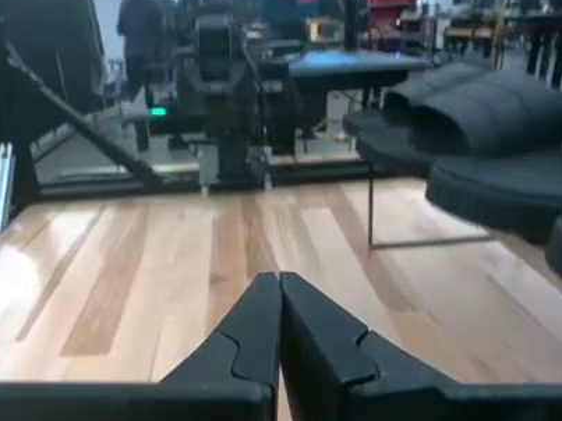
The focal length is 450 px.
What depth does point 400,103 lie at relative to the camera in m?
0.47

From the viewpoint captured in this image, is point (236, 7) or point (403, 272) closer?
point (403, 272)

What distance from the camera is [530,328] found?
431mm

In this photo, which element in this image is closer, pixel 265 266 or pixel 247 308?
pixel 247 308

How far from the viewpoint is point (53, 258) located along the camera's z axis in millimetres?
567

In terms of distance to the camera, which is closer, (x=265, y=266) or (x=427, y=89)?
(x=427, y=89)

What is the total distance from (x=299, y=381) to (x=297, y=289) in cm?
1.9

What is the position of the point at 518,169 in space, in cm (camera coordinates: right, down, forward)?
(14.4, -2.5, 29.1)

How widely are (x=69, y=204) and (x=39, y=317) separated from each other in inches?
13.48

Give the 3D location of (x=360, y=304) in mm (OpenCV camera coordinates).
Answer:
(79, 96, 470)

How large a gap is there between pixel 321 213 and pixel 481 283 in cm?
24.7

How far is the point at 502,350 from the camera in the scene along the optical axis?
0.40 metres

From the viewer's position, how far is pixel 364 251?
57.4cm

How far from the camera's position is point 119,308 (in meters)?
0.46

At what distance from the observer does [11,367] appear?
380 millimetres

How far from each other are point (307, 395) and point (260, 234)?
54.5cm

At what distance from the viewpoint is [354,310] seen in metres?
0.46

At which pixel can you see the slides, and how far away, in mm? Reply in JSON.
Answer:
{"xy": [540, 167], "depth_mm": 296}
